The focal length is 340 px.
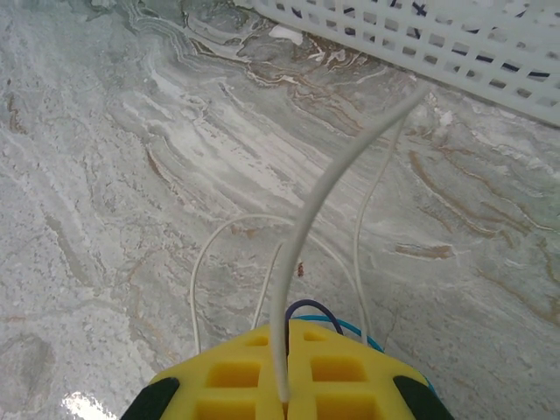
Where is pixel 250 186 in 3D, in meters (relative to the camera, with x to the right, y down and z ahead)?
(-0.015, -0.011, 0.166)

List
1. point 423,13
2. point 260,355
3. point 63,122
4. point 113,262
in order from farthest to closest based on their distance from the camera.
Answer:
point 63,122 > point 113,262 > point 423,13 > point 260,355

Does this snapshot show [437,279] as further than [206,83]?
No

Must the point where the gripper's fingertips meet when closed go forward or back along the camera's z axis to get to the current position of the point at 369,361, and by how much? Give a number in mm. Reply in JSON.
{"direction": "back", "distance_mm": 25}

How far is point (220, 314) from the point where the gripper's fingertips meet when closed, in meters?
0.058

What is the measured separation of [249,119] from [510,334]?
5.97 inches

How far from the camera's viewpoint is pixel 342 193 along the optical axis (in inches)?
6.31

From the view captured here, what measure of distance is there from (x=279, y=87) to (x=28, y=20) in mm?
183

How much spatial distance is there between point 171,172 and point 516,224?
0.533 feet

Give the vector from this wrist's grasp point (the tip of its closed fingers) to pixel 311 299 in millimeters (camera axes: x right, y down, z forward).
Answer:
(11, 2, 50)

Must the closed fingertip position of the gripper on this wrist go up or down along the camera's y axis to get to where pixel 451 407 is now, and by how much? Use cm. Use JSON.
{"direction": "down", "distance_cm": 3.7}

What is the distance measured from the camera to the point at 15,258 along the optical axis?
0.163 meters

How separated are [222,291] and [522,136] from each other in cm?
15.9

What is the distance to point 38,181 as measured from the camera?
0.178 metres

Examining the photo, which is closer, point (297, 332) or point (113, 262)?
point (297, 332)

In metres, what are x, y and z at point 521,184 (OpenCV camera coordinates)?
(0.110, -0.012, 0.154)

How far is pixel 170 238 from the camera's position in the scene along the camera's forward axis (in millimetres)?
160

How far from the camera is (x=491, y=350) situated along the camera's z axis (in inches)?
5.12

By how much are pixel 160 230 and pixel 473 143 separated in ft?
0.512

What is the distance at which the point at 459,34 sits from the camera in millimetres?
134

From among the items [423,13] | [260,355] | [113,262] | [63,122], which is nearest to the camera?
[260,355]

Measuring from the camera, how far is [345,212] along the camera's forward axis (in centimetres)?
15.7

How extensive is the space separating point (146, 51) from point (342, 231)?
162mm

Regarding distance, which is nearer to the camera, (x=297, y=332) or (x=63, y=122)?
(x=297, y=332)

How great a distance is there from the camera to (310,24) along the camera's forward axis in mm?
183

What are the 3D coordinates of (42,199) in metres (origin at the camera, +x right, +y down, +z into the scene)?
(-0.123, -0.006, 0.174)

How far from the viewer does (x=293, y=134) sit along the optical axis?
17.5 cm
